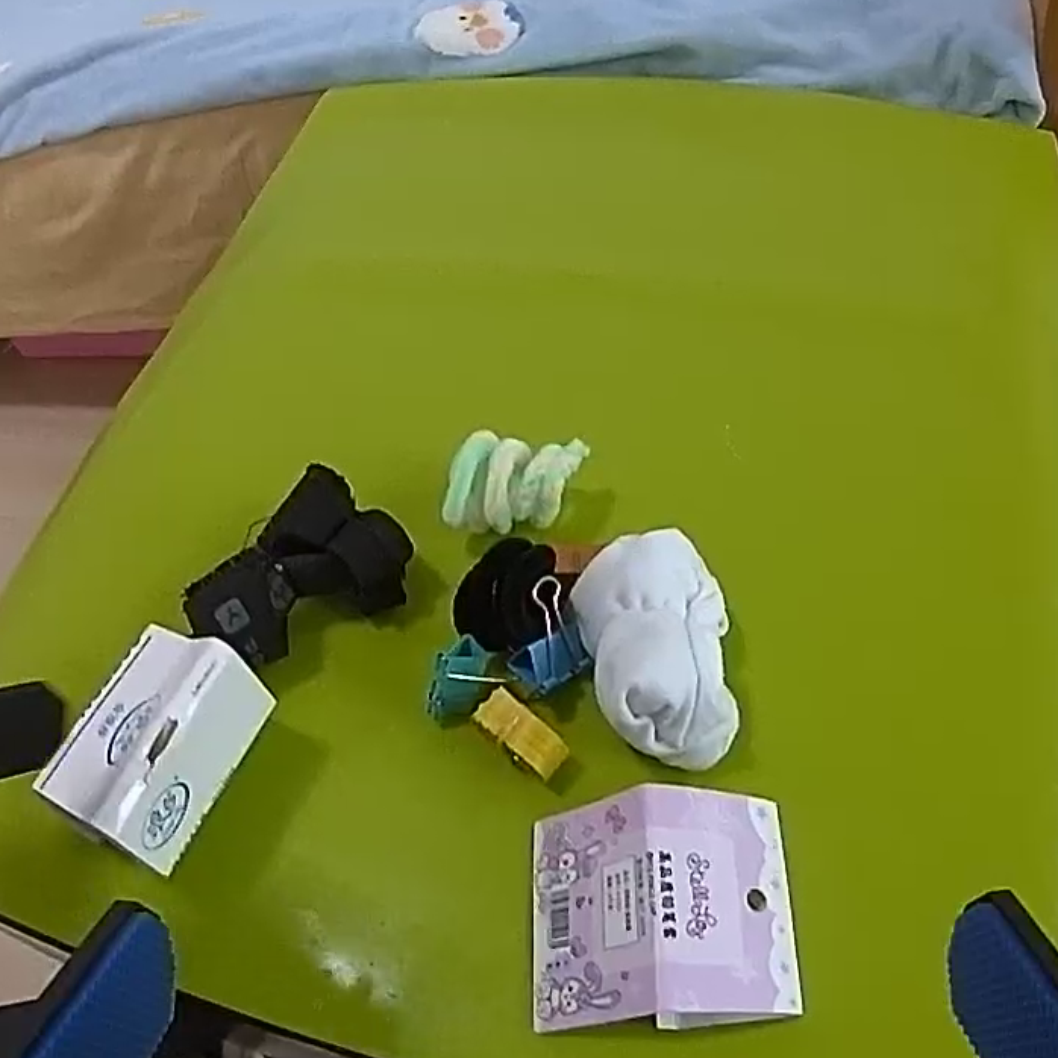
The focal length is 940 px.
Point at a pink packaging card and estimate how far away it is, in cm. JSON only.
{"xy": [663, 910], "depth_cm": 23.1}
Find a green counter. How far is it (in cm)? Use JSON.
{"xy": [708, 303], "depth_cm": 39.6}
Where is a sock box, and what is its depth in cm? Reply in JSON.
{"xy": [155, 751], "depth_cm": 24.0}
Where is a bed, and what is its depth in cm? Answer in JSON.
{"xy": [329, 0], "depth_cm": 62.6}
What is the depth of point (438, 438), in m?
0.364
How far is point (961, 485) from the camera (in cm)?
33.0
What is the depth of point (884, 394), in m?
0.358
